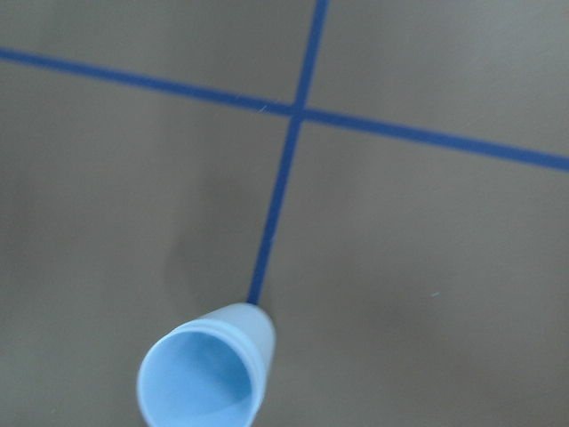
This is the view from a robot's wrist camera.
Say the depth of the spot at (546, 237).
Approximately 308 millimeters.
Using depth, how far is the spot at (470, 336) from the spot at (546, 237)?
Approximately 94 millimeters.
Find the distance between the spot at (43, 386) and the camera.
Approximately 387 millimeters.
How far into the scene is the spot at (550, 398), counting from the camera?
Approximately 312 millimeters.
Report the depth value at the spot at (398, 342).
Approximately 329 millimeters.
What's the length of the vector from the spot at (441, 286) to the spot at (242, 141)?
Approximately 198 millimeters.
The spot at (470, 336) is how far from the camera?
Approximately 320 millimeters.
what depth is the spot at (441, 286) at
Approximately 322 millimeters.
